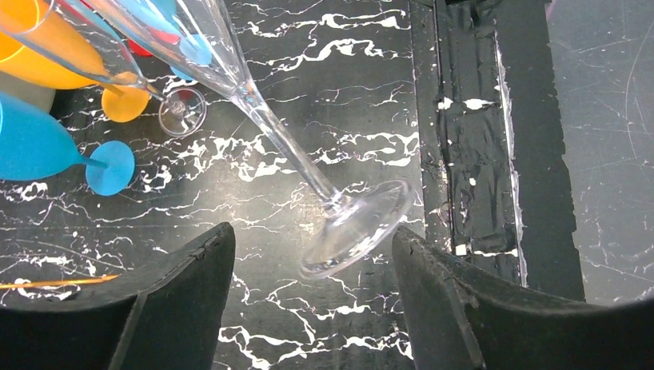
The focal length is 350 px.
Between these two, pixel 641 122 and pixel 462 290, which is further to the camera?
pixel 641 122

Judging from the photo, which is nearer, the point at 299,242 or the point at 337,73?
the point at 299,242

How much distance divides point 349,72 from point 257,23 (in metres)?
0.15

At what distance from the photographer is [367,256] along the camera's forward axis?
38.0 cm

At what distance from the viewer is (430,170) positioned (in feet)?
1.28

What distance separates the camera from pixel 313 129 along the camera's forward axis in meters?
0.42

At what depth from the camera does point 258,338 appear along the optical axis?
1.250 ft

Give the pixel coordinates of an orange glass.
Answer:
[41, 49]

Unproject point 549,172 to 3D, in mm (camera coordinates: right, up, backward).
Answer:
(234, 13, -366)

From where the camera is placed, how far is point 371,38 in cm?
42.8

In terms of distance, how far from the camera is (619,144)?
362mm

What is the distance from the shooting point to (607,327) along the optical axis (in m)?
0.04

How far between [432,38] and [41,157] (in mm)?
443

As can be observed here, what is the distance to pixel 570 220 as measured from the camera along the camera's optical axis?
0.35 m

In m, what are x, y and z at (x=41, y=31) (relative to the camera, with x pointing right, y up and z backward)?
(-0.211, 0.113, -0.247)

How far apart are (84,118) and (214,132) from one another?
0.20 metres

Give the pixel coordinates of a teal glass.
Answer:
[25, 145]

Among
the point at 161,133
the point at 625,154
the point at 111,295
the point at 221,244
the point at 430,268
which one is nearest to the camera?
the point at 111,295

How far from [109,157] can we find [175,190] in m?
0.11
